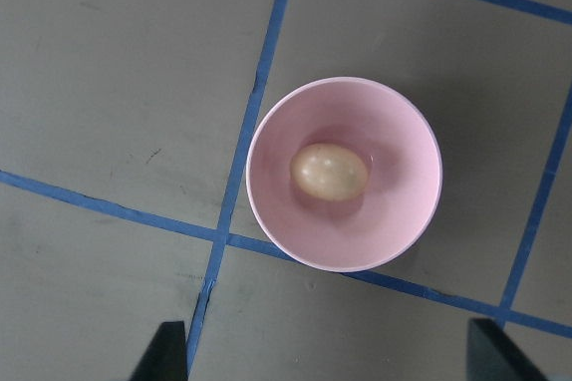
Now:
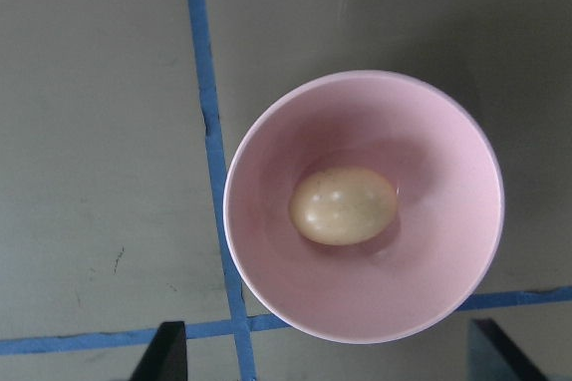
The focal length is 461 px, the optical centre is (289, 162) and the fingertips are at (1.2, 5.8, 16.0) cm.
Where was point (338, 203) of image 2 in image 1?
[328, 167]
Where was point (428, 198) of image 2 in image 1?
[387, 193]
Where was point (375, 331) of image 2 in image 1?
[319, 261]
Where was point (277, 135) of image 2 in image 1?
[304, 106]
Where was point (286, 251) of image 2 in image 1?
[277, 192]
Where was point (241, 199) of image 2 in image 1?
[263, 143]
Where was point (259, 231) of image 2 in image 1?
[265, 171]
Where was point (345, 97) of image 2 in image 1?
[359, 98]
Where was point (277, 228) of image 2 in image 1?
[277, 174]
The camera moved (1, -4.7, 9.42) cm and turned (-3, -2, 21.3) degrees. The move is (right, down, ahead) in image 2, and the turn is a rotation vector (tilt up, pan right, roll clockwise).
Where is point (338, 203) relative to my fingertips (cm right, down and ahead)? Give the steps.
Same point in image 1: (328, 167)
Lens distortion: small
Corrected for the turn = (328, 167) rotated by (3, 2, -21.3) degrees = (339, 126)
Disparity in y = 126 - 203 = -77 px
Pixels from centre = 126 - 162 = -36 px
Depth = (focal length * move down - pixels from centre * move ahead) / disparity = (461 * (-4.7) - (-36) * 9.42) / (-77) = (-2166.7 - (-339.12)) / (-77) = -1827.58 / (-77) = 23.7 cm
Right of the camera = (x - centre x) * depth / focal length = (338 - 289) * 23.7 / 461 = 2.5 cm
Down from the camera = (y - centre y) * depth / focal length = (203 - 162) * 23.7 / 461 = 2.1 cm
Offset = (right, down, depth) - fingertips = (2.5, 2.1, 23.7) - (1.2, 5.8, 16.0) = (1.3, -3.7, 7.7) cm
Between the fingers? no
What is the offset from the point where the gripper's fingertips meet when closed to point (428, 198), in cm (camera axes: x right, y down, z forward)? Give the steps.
Same point in image 1: (387, 193)
Lens distortion: small
Corrected for the turn = (387, 193) rotated by (3, 2, -21.3) degrees = (404, 129)
Disparity in y = 129 - 198 = -69 px
Pixels from centre = 129 - 162 = -33 px
Depth = (focal length * move down - pixels from centre * move ahead) / disparity = (461 * (-4.7) - (-33) * 9.42) / (-69) = (-2166.7 - (-310.86)) / (-69) = -1855.84 / (-69) = 26.9 cm
Right of the camera = (x - centre x) * depth / focal length = (428 - 289) * 26.9 / 461 = 8.1 cm
Down from the camera = (y - centre y) * depth / focal length = (198 - 162) * 26.9 / 461 = 2.1 cm
Offset = (right, down, depth) - fingertips = (8.1, 2.1, 26.9) - (1.2, 5.8, 16.0) = (6.9, -3.7, 10.9) cm
Between the fingers? no
